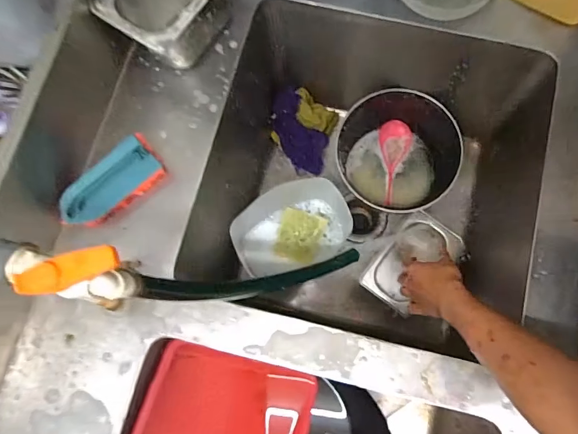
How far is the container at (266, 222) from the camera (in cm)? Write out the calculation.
Opposite edges: (232, 244), (349, 210)
Physical size ≈ 21.7 cm
Size in pixels = √((349 − 232)² + (244 − 210)²) = 122 px
Focal length ≈ 400 px
Depth = focal length × physical size / size in pixels = 400 × 21.7 / 122 = 71.1 cm
